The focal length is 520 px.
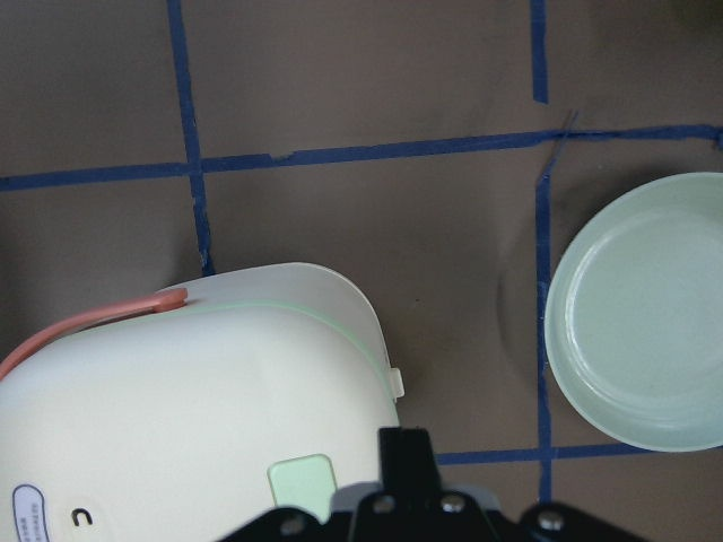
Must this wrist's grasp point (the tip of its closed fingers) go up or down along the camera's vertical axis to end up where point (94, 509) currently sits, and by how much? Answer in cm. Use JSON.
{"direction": "down", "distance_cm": 4.0}

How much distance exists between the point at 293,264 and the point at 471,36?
198 millimetres

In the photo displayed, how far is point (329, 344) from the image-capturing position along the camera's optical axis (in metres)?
0.232

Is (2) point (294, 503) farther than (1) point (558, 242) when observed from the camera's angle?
No

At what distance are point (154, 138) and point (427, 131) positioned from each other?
0.629ft

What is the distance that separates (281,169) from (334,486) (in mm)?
225

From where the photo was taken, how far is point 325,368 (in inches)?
8.78

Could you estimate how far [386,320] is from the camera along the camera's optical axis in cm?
38.5

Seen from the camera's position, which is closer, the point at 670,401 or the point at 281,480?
the point at 281,480

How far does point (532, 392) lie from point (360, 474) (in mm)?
217

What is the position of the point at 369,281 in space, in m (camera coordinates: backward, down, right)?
(-0.380, 0.010, 0.001)

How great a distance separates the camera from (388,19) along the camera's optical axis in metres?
0.347

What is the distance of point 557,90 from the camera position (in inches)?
13.87

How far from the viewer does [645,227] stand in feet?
1.169

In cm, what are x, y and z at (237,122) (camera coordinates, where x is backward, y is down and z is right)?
(-36.3, -10.1, -9.1)

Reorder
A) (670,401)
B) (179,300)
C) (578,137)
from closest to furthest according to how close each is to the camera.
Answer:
1. (179,300)
2. (578,137)
3. (670,401)

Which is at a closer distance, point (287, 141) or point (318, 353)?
point (318, 353)

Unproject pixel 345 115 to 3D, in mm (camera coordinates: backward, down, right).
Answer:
(-359, -104, -16)

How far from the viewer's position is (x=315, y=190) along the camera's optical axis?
36.9 cm

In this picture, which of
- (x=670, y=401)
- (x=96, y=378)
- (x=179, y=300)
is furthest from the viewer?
(x=670, y=401)

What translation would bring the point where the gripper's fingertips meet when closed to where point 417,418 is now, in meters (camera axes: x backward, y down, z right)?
(-0.240, 0.056, 0.027)

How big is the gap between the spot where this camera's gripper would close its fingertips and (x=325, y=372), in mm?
71

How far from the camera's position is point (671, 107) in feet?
1.156

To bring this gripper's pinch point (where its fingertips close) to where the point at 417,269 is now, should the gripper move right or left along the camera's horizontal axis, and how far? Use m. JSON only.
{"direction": "right", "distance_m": 0.025}

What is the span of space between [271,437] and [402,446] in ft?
0.283

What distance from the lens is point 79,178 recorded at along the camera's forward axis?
37.3 centimetres

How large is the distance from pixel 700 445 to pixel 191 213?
0.403 m
